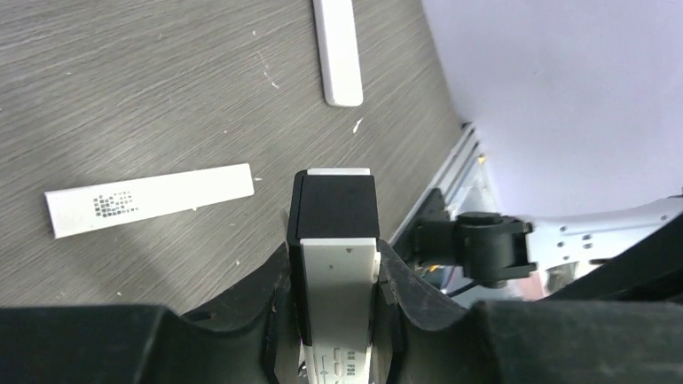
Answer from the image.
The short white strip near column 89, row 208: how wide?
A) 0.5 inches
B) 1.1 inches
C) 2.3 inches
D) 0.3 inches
B
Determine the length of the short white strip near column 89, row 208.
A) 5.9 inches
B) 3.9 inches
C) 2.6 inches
A
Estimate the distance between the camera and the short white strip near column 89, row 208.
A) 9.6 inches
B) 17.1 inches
A
